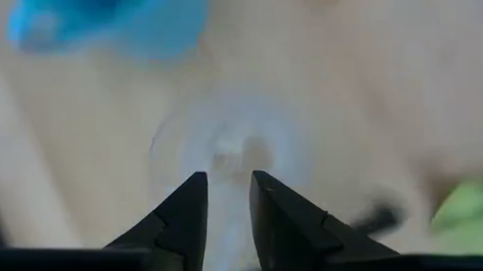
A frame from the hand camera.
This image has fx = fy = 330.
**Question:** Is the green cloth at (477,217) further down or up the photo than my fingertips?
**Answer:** In the photo, the green cloth at (477,217) appears further down.

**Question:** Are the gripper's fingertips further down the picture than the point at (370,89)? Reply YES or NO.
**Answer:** YES.

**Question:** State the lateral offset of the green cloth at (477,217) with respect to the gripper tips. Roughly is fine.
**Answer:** Just about 10 in right.

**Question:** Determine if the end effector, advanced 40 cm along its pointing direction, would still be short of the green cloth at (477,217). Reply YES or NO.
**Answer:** NO.

